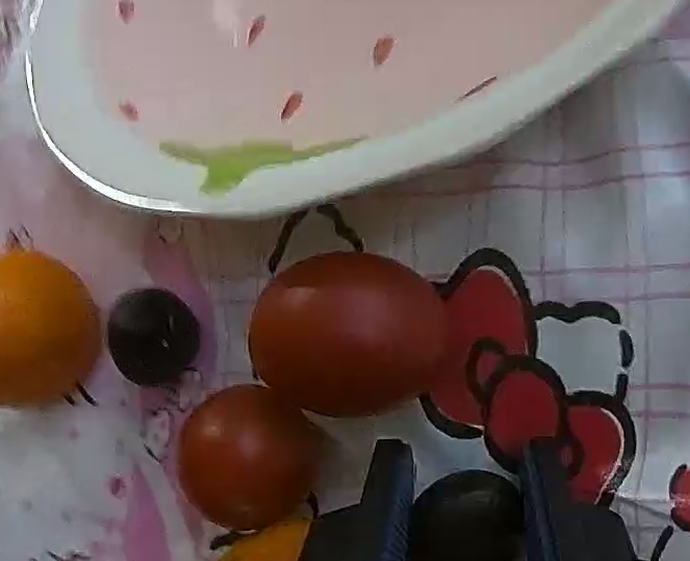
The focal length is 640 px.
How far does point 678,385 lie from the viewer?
10.0 cm

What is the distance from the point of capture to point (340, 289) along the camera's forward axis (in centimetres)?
12.0

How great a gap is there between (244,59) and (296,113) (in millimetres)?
30

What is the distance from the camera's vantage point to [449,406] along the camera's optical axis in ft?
0.404

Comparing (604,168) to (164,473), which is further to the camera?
(164,473)

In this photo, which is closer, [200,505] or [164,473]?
[200,505]

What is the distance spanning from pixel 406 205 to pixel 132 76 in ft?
0.306

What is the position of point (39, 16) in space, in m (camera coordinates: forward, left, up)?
(0.174, 0.099, 0.081)

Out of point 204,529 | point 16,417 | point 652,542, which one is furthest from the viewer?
point 16,417

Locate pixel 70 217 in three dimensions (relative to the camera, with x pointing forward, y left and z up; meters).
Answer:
(0.181, 0.084, 0.019)

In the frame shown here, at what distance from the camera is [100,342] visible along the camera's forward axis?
0.170 meters

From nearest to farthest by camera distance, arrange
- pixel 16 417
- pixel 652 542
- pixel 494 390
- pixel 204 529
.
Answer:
pixel 652 542 → pixel 494 390 → pixel 204 529 → pixel 16 417

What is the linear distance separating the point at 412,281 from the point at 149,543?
0.095 m

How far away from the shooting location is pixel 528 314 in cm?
11.8

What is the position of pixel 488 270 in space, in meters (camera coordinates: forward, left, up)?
(0.123, -0.028, 0.002)

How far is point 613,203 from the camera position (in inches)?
4.42

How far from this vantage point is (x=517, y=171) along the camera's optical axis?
0.404 ft

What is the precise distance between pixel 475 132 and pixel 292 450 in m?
0.069

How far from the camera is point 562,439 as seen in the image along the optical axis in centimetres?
11.1

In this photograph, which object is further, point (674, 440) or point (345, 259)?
point (345, 259)

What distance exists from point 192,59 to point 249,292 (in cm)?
7.2

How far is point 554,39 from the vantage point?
0.120 meters

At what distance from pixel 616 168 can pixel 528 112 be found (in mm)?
27
